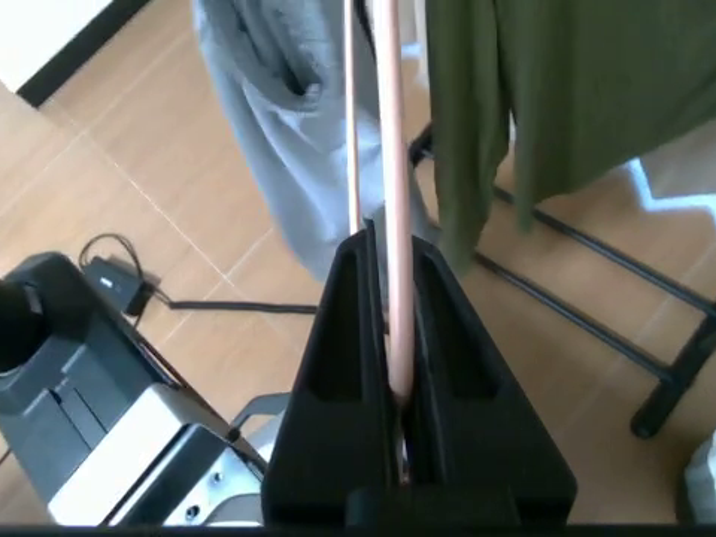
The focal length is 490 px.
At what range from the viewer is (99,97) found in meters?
1.618

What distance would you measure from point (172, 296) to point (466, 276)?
0.774m

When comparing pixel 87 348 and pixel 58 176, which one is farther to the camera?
pixel 58 176

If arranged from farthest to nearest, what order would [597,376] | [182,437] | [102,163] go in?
[102,163], [597,376], [182,437]

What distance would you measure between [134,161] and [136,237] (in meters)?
0.266

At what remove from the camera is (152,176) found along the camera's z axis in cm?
145.5

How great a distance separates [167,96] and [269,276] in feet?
2.422

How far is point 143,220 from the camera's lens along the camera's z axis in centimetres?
141.4

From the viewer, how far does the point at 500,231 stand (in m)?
1.086

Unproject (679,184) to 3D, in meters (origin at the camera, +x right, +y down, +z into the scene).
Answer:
(0.627, -0.165, 0.955)

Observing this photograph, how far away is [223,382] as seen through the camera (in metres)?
1.187

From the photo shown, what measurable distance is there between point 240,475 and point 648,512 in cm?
82.7

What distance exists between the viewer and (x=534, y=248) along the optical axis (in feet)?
3.466

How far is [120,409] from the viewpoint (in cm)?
41.8

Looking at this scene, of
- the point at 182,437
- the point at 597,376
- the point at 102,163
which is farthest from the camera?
the point at 102,163

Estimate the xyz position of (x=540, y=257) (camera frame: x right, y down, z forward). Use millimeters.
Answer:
(390, -24, 1048)

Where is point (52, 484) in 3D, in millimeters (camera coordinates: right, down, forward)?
(-264, 187, 412)

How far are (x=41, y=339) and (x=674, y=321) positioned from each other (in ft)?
3.419

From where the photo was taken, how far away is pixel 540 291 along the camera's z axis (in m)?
1.028

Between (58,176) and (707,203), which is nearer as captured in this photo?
(707,203)

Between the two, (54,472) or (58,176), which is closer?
(54,472)

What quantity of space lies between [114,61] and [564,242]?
1551mm

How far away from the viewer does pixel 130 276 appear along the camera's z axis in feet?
4.246
